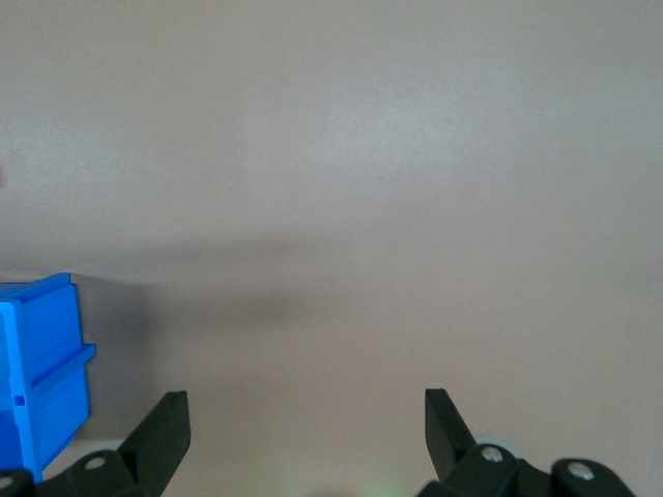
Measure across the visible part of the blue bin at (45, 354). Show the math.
Physical size ≈ 25.1 cm
Edge pixels: (47, 278), (47, 465)
Size in pixels = 465 - 278 = 187 px
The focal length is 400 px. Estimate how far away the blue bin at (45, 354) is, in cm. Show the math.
Depth = focal length * physical size / size in pixels = 400 * 25.1 / 187 = 53.7 cm
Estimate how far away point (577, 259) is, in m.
0.62
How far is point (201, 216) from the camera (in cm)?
59.6
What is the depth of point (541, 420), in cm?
66.4
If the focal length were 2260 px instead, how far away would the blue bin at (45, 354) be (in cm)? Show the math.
Depth = focal length * physical size / size in pixels = 2260 * 25.1 / 187 = 303.3 cm
